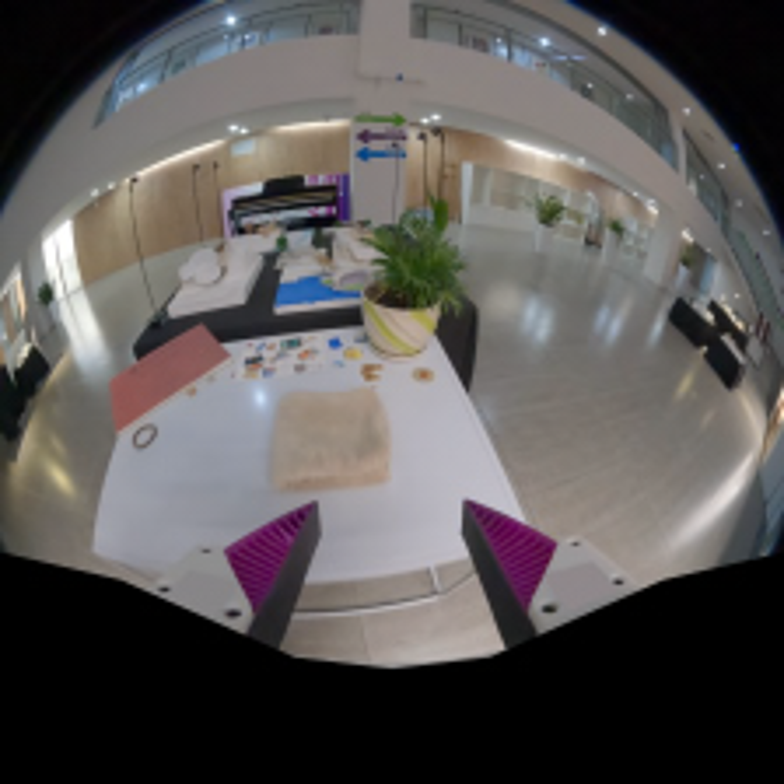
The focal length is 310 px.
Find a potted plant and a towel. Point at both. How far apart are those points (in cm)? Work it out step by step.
Potted plant: pixel (418, 281), depth ≈ 53.4 cm
Towel: pixel (320, 439), depth ≈ 51.4 cm
Difference in the image plane ≈ 33.0 cm
Depth difference = 53.4 − 51.4 = 2.0 cm
Straight-line distance = √(difference in the image plane² + depth difference²) = √(33.0² + 2.0²) = 33.1 cm
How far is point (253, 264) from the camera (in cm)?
111.7
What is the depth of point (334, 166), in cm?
419.5
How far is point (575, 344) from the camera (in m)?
2.358
